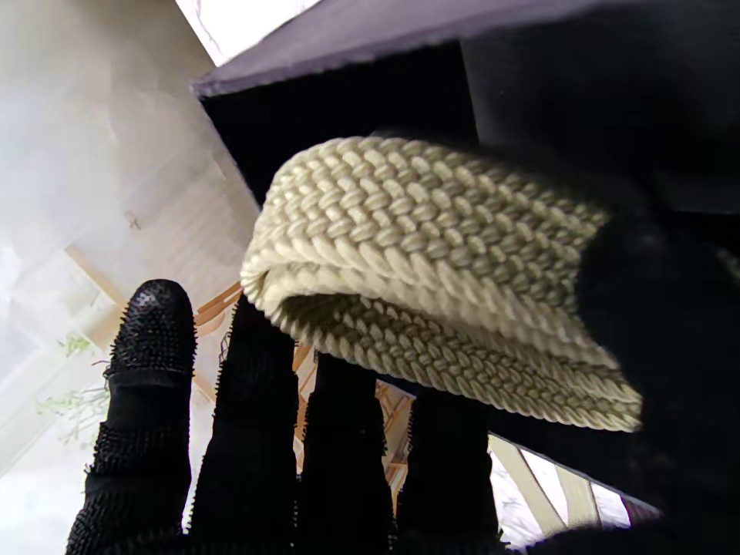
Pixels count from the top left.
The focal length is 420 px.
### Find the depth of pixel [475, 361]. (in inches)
Roughly 4.6 in.

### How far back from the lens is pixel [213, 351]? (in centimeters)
Roughly 46.7 cm.

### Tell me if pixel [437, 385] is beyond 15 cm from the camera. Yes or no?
No.

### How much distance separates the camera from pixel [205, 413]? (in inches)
Roughly 18.4 in.

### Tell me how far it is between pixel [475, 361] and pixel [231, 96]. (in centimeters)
Roughly 10.7 cm.

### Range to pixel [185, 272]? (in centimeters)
Roughly 42.6 cm.

